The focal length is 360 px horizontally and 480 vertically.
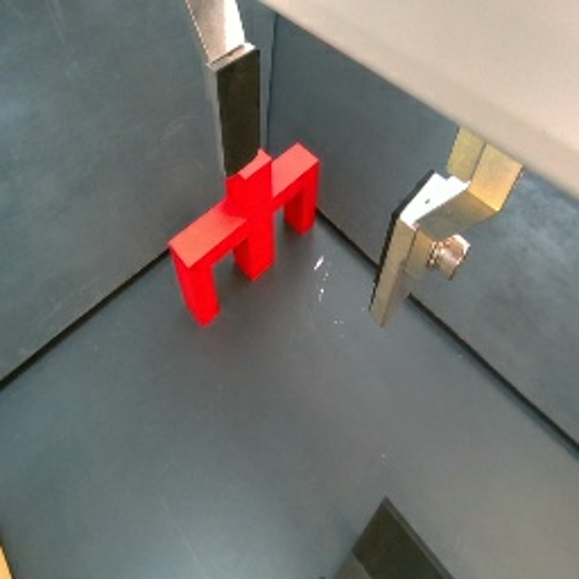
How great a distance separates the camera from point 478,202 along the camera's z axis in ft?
0.313

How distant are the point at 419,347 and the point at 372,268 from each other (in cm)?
8.0

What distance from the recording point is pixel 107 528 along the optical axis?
259 millimetres

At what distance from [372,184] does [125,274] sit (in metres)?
0.263

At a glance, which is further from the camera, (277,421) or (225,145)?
(277,421)

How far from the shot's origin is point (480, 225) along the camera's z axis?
0.318 meters

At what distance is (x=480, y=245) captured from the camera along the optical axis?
0.319m

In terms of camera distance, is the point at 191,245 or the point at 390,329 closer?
the point at 191,245

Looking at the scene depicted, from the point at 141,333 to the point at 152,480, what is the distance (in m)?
0.107

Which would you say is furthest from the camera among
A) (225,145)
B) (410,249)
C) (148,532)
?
(148,532)

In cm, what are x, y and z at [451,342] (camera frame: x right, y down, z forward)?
(16.0, 3.6, 33.5)

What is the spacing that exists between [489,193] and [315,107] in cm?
35.1

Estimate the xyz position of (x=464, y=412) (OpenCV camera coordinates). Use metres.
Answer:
(0.157, 0.078, 0.303)

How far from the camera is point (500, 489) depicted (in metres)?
0.274

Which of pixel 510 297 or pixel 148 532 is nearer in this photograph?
pixel 148 532

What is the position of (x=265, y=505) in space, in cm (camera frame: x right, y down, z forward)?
(-1.3, 12.2, 26.8)

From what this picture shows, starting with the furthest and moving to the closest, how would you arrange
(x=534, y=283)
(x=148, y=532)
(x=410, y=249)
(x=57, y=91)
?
1. (x=57, y=91)
2. (x=534, y=283)
3. (x=148, y=532)
4. (x=410, y=249)

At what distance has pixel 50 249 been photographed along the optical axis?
0.319 meters

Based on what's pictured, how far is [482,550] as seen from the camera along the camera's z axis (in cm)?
25.5

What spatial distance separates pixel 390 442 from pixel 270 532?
0.110m

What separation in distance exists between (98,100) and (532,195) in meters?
0.397

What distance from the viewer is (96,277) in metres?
0.340

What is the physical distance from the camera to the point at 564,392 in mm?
286
